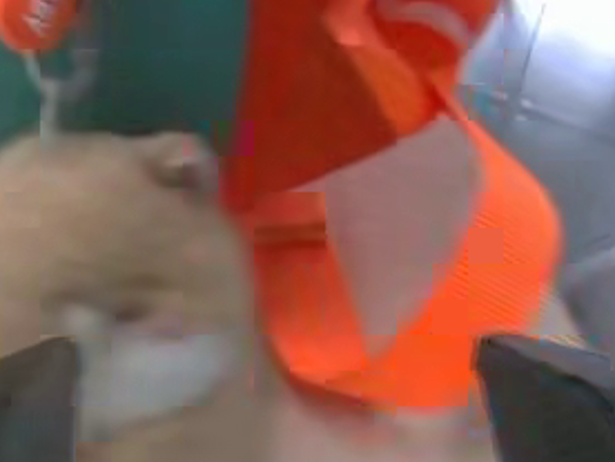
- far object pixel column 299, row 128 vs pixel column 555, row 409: Pixel column 299, row 128.
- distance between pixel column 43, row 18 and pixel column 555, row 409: 84 mm.
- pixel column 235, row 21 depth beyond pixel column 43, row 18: 34 mm.
